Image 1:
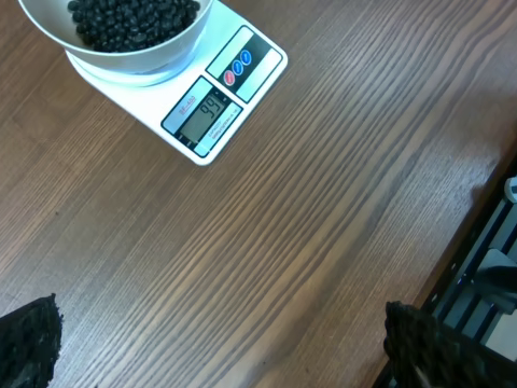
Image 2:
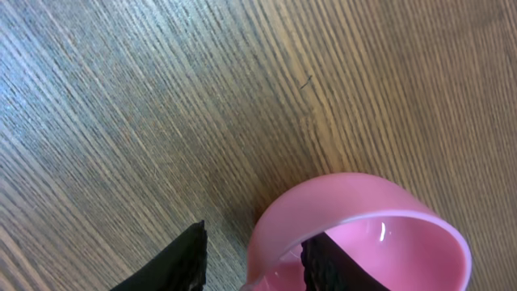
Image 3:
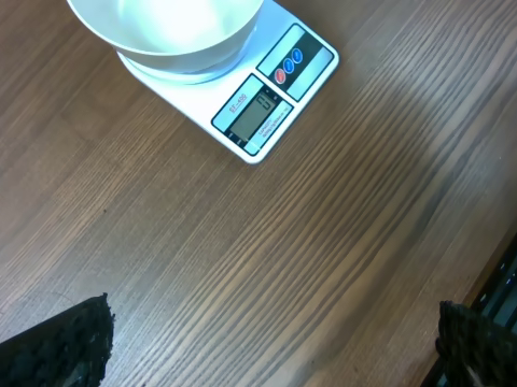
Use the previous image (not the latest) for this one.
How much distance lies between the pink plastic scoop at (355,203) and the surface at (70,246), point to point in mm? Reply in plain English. Straight-line distance, the pink plastic scoop at (355,203) to the surface at (70,246): 111 mm.
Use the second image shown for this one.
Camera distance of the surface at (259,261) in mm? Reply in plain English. Seen from the camera, the surface at (259,261) lies at a depth of 79 mm.
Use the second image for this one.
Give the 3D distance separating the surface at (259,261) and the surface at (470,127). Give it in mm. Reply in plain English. From the surface at (259,261) to the surface at (470,127) it is 117 mm.
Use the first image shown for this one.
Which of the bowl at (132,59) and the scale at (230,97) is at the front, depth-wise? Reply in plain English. Depth-wise, of the bowl at (132,59) and the scale at (230,97), the nearer is the bowl.
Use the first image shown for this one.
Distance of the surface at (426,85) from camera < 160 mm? nope
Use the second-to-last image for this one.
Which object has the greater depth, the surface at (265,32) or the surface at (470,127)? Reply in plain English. As for the surface at (265,32) and the surface at (470,127), the farther away is the surface at (470,127).
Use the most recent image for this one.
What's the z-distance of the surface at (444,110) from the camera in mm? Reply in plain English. The camera sees the surface at (444,110) at a depth of 369 mm.
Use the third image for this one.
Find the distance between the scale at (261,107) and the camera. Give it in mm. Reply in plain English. The estimated depth of the scale at (261,107) from the camera is 348 mm.
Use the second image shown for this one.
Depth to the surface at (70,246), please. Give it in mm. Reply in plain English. The distance from the camera to the surface at (70,246) is 105 mm.
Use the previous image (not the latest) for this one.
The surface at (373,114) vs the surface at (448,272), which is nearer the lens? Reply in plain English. Weighing the surface at (373,114) against the surface at (448,272) for camera distance, the nearer is the surface at (448,272).
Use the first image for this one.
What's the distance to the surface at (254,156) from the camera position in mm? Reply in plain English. Relative to the camera, the surface at (254,156) sits at a depth of 361 mm.
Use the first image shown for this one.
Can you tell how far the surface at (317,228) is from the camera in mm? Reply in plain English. The camera sees the surface at (317,228) at a depth of 358 mm.
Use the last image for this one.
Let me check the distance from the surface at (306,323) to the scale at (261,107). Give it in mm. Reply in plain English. The real-world distance between the surface at (306,323) and the scale at (261,107) is approximately 217 mm.
